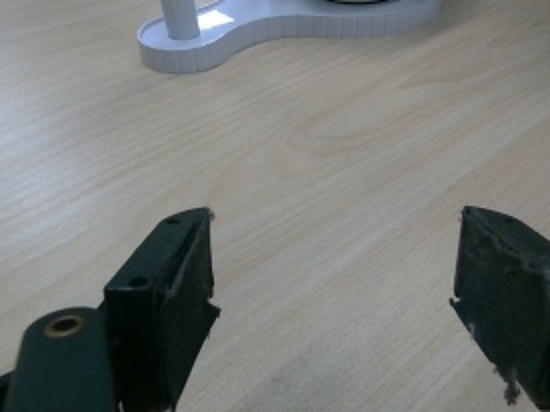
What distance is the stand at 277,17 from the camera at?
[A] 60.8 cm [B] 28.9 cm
[B] 28.9 cm
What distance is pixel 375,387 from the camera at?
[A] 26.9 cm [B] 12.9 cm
[B] 12.9 cm
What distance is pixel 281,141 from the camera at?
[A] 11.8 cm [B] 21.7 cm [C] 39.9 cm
[B] 21.7 cm
